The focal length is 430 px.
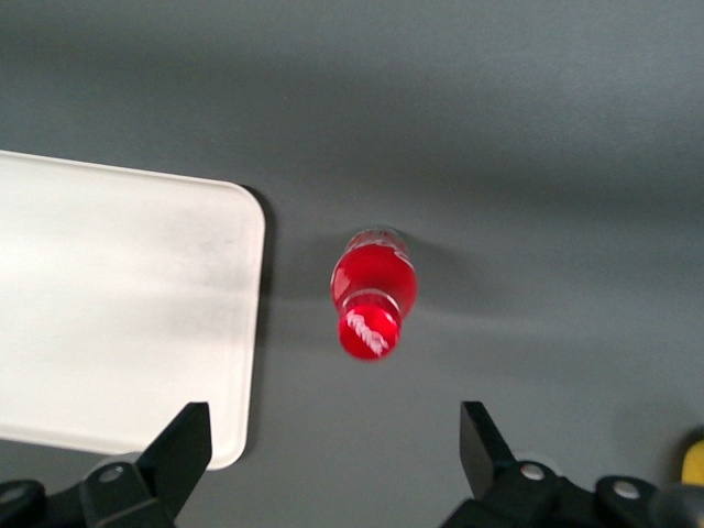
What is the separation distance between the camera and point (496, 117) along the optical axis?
33.3cm

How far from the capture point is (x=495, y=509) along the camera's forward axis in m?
0.077

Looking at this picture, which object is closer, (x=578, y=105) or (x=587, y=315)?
(x=578, y=105)

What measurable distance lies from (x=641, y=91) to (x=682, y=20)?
5.5 cm

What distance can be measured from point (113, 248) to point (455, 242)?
292 millimetres

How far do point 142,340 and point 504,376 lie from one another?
0.324m

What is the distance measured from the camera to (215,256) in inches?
14.21

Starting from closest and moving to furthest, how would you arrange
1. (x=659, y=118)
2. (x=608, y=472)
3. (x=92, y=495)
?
1. (x=92, y=495)
2. (x=659, y=118)
3. (x=608, y=472)

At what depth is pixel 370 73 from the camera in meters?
0.329

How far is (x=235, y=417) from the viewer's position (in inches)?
15.28

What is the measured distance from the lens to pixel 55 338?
38.0 cm

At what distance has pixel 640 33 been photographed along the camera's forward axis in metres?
0.318

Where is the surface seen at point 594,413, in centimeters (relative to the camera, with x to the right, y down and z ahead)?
(21.3, 13.3, 37.7)

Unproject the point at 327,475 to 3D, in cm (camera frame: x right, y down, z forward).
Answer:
(-2.8, 20.0, 39.9)

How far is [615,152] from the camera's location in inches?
13.17

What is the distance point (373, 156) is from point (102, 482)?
29.2 centimetres

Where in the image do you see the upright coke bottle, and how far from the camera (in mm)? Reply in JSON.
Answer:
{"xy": [374, 294], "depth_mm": 192}

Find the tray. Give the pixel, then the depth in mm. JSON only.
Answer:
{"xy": [110, 308], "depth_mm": 373}

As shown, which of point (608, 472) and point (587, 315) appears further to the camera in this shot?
point (608, 472)
